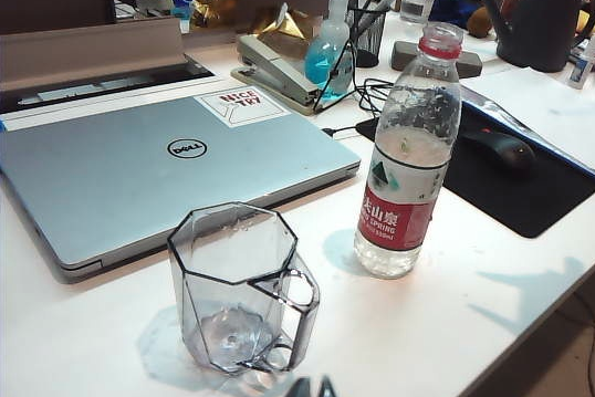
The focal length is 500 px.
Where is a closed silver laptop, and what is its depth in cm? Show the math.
Position in the image: (154, 168)
Endpoints: (26, 213), (290, 112)
Apparent size = sqrt((290 - 26)^2 + (213 - 112)^2) = 283 px
True size: about 31.6 cm
Distance from the camera = focal length * true size / apparent size = 500 * 31.6 / 283 = 55.8 cm
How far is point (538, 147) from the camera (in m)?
0.721
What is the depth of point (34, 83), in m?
0.658
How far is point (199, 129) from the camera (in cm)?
58.2
